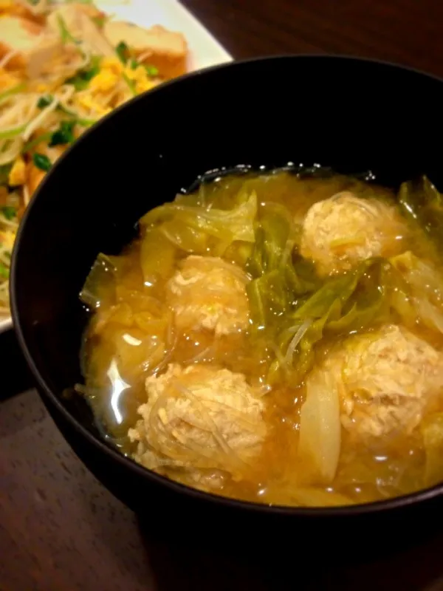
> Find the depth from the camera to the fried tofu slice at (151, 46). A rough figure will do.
41 cm
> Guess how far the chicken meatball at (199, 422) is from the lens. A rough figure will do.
26 cm
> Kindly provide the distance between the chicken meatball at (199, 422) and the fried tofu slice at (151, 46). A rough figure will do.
21 cm
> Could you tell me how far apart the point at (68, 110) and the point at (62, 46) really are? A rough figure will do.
3 cm
